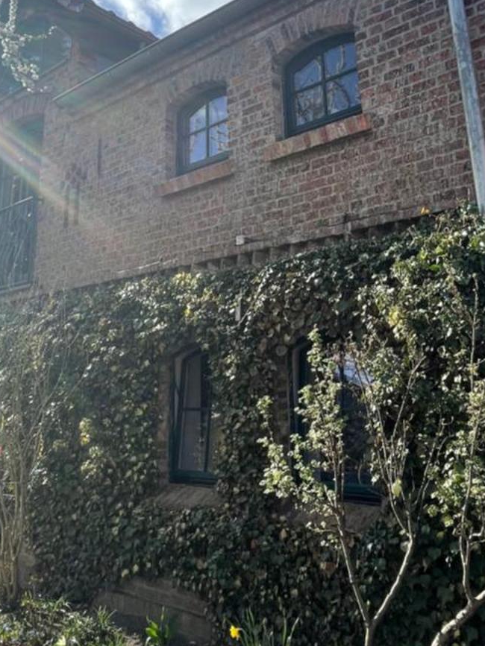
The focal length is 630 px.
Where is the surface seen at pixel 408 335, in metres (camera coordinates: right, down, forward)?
(1.15, 0.05, 4.41)

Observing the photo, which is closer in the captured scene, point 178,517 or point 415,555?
point 415,555

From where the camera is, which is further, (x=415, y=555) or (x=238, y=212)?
(x=238, y=212)

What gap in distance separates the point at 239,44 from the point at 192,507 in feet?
16.4

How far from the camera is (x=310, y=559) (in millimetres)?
5267

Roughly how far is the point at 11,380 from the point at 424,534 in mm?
5573

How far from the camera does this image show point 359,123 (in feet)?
18.2

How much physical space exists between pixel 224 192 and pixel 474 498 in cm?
411

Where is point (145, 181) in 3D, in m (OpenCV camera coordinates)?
(-1.26, -1.87, 7.90)

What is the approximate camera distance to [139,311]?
718cm

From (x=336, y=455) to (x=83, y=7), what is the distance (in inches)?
344

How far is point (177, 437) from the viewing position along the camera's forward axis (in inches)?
283

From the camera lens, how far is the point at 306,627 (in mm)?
5218

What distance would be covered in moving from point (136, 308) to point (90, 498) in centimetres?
210

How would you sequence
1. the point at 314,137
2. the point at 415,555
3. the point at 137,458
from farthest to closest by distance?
the point at 137,458 > the point at 314,137 > the point at 415,555

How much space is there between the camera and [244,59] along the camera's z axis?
675 centimetres

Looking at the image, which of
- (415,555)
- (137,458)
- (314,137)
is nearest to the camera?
(415,555)

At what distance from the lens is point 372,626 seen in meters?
4.31

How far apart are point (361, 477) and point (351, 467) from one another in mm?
193

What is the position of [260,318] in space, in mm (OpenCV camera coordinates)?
(172, -92, 5851)

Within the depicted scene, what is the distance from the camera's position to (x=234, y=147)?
22.1ft

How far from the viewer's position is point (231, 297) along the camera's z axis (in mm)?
6162

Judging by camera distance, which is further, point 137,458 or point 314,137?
point 137,458
